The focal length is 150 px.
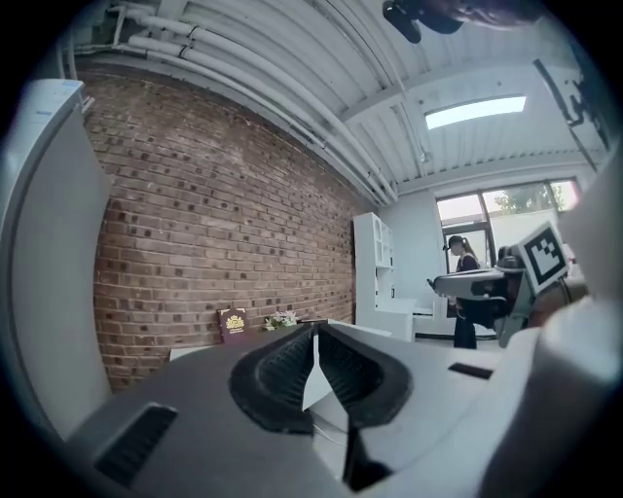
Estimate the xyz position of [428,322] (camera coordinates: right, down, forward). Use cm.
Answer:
(187.3, 120.0, 187.0)

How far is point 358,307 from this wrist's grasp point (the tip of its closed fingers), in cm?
172.9

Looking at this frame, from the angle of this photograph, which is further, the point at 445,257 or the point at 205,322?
the point at 445,257

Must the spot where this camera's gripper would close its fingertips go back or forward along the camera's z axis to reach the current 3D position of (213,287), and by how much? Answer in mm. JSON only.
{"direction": "forward", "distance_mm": 595}

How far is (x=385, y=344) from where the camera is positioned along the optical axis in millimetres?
65

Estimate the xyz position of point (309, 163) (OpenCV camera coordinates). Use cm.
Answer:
(-4.5, -90.3, 142.8)

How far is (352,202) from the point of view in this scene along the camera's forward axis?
2046 millimetres

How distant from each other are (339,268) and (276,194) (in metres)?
1.00

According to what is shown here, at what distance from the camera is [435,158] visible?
1734mm

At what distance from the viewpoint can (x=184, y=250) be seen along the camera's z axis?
0.61 m

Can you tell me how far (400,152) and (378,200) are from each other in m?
0.96

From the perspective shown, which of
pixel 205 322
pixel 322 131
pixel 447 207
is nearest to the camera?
pixel 205 322

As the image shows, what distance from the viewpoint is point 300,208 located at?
1260 millimetres

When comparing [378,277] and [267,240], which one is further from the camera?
[378,277]

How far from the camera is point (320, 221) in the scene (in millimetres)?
1450

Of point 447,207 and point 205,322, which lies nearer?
point 205,322

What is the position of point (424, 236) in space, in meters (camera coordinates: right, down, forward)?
(1.963, -0.211, 2.218)

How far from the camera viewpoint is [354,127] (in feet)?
4.80

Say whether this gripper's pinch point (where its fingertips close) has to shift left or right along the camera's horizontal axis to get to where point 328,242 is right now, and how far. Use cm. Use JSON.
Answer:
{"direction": "right", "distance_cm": 14.8}

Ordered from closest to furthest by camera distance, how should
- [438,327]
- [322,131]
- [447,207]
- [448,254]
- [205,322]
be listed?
[205,322]
[322,131]
[438,327]
[448,254]
[447,207]

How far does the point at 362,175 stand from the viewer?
1.87m

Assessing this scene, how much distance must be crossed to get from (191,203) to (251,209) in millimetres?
376

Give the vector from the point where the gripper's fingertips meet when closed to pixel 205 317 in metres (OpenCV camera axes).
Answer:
(-0.587, 0.319, 0.535)

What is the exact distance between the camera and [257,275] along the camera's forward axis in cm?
90.9

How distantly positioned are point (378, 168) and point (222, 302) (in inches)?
85.89

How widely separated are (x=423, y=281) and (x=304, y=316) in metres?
2.19

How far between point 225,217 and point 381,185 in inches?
97.27
